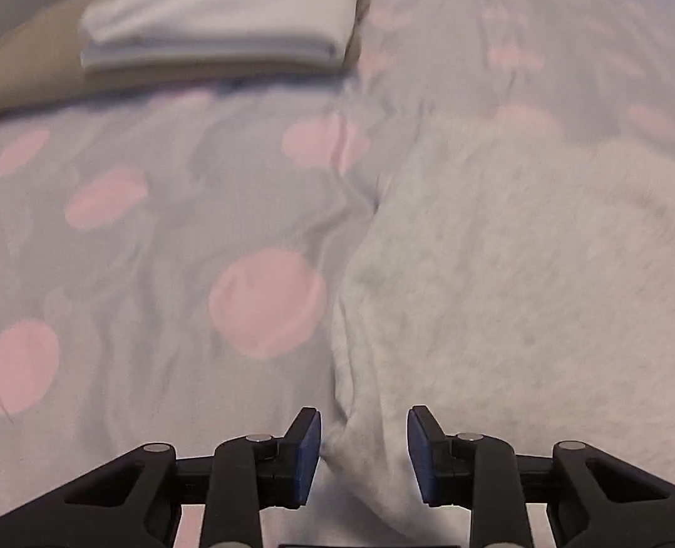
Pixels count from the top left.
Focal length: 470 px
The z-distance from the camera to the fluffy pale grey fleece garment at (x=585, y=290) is 0.24 meters.
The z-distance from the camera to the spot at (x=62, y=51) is 0.41 meters.
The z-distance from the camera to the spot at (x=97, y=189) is 0.35 meters.
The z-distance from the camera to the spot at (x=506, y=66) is 0.45 meters.
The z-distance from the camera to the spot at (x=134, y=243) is 0.31 meters.
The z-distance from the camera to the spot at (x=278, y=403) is 0.24 meters.
